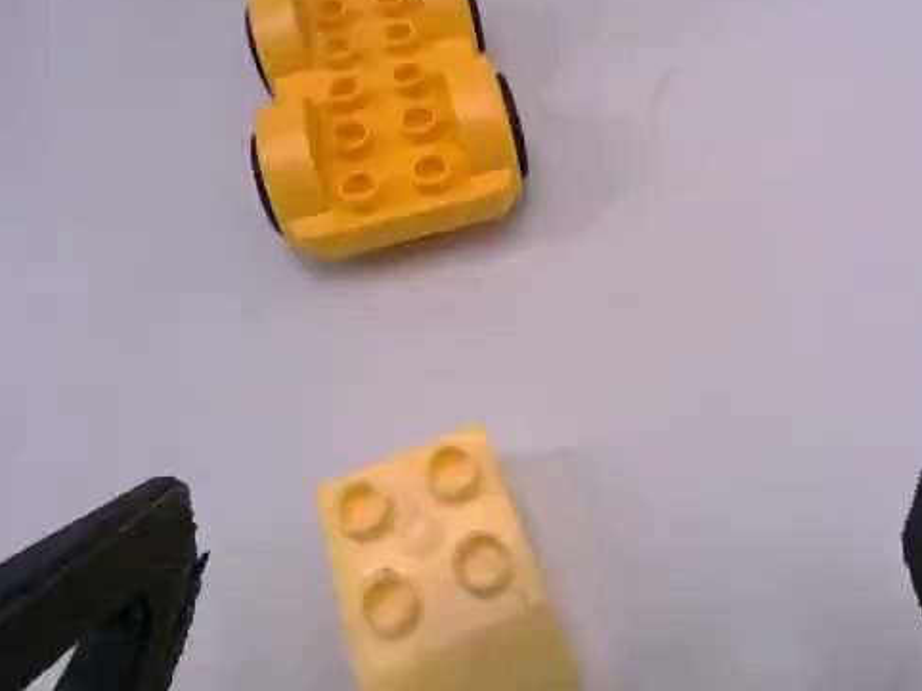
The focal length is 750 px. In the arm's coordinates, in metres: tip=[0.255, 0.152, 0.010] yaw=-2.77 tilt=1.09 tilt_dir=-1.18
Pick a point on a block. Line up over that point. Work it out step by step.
Block: pixel (437, 565)
Going straight down, the gripper lands at: (569, 599)
Error right in the picture ≈ -0.021 m
Error up in the picture ≈ 0.002 m
Picture right, in the arm's axes = (cos(yaw), sin(yaw)) = (cos(-2.77), sin(-2.77)) = (-0.932, -0.363)
Picture up, in the arm's axes = (-sin(yaw), cos(yaw)) = (0.363, -0.932)
Move = error right · picture right + error up · picture up = -0.021 · (-0.932, -0.363) + 0.002 · (0.363, -0.932) = (0.020, 0.006) m
New position = tip + move = (0.255, 0.152) + (0.020, 0.006) = (0.275, 0.158) m
Distance to move = √(0.020² + 0.006²) = 0.021 m
Lined up before the move (within 0.02 m)? 0.021 ≥ 0.02, so no
